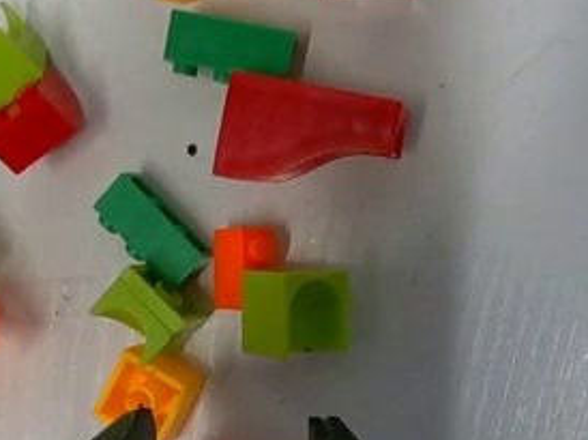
**Question:** Suppose the camera were aimed squarely at the yellow plastic brick seen at (149, 389). Which way, right or left, should it pan to center the tiny orange cube seen at (247, 258)?
**Answer:** right

**Question:** Which side of the loose legos would I tap, right or left as seen in the image, to move it farther from the yellow plastic brick seen at (149, 389)?
**Answer:** left

**Question:** With y measured downward from the top of the image, whose center has the higher y number, the lime-green hollow block seen at (292, 314) or the yellow plastic brick seen at (149, 389)?
**Answer:** the yellow plastic brick

